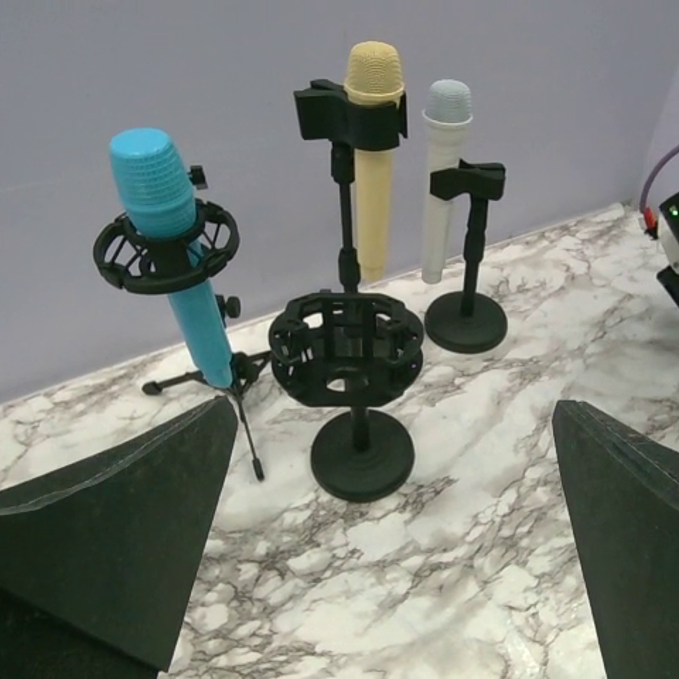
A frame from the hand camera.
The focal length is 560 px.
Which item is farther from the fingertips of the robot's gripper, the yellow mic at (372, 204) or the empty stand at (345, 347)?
yellow mic
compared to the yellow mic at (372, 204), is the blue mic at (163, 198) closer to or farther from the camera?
closer
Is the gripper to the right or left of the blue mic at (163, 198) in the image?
right
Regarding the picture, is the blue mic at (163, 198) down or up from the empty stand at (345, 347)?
up
